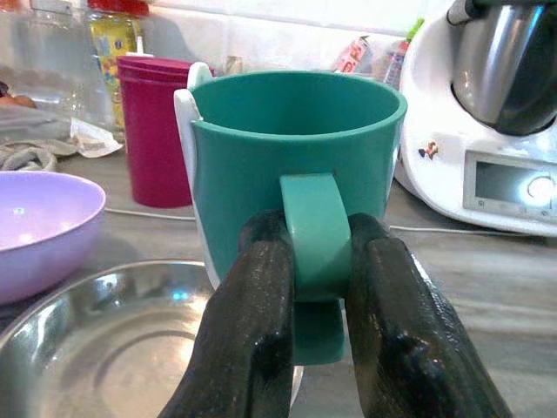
> Relative to the spot at pixel (372, 84), how far back does the spot at pixel (385, 25) sit? In centimeters, please.
52.1 cm
> In this picture, how far from the camera is the spot at pixel (238, 164)? In centimeters, please.
10.0 cm
> How far would I have to move to get from the spot at pixel (544, 62) to the spot at pixel (325, 317) in a straight line? In centimeters, please.
48.8 cm
> The spot at pixel (141, 399) — depth? In centimeters, please.
18.9 cm
> The spot at pixel (544, 62): less than 80 cm from camera? (Y/N)
Y
> Let me know the depth of the spot at pixel (63, 338). In centimeters, please.
20.4 cm
